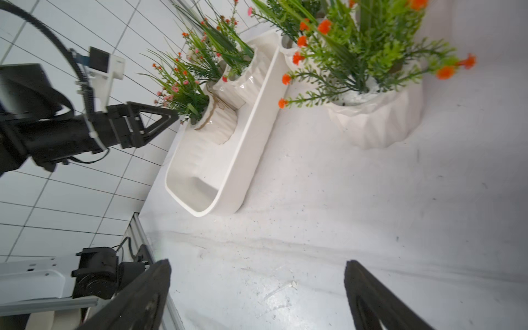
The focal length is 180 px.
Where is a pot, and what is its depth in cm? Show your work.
Position in the image: (217, 124)
Edge pixels: (202, 133), (224, 102)
Span in the image = √((224 - 202)² + (133 - 102)²) = 38 px
Physical span ≈ 8.4 cm
Distance from the camera = focal length · physical span / span in the image = 180 · 8.4 / 38 = 39.8 cm
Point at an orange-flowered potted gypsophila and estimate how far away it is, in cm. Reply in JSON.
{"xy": [362, 48], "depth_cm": 13.7}
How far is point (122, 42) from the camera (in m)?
0.60
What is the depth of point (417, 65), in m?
0.13
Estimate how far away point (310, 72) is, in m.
0.17
